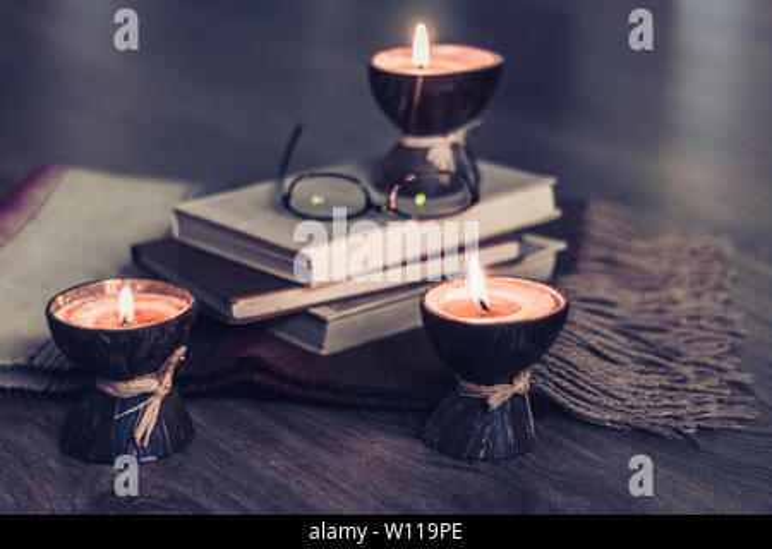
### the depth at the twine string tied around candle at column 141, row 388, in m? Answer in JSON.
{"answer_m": 1.010}

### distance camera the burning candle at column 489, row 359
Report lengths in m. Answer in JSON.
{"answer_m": 0.996}

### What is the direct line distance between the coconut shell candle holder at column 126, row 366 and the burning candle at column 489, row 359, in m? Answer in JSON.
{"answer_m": 0.210}

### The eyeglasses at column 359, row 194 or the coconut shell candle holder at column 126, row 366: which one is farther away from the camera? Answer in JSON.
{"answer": "eyeglasses"}

